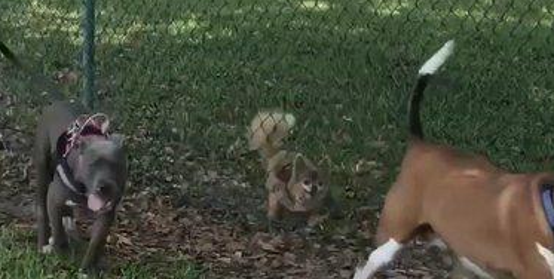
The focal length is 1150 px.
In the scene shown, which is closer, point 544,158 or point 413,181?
point 413,181

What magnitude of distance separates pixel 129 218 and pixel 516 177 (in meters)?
2.21

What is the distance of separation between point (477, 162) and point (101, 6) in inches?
279

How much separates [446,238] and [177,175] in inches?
94.0

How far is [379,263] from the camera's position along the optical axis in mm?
4063

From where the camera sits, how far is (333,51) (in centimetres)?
873

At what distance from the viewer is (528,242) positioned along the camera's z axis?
3606mm

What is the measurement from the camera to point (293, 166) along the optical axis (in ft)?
18.4

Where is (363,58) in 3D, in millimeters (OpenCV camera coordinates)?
(634, -596, 8515)

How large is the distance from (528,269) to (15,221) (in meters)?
2.56

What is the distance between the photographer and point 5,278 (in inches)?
171

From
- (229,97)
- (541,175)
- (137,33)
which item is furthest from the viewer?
(137,33)

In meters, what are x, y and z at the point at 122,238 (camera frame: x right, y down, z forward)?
(-0.69, 0.44, 5.11)

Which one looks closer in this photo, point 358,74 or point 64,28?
point 358,74

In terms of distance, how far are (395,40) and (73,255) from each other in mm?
5011

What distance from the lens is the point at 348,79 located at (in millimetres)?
7842

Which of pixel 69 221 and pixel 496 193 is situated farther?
pixel 69 221

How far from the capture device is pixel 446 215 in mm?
3869

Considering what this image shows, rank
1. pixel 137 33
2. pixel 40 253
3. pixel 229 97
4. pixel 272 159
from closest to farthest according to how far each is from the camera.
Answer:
pixel 40 253 < pixel 272 159 < pixel 229 97 < pixel 137 33

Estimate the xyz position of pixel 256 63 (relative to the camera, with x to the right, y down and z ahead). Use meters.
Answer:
(-0.15, -0.55, 8.34)

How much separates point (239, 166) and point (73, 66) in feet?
8.32

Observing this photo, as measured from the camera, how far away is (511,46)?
8979mm

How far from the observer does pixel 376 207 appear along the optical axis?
559 cm
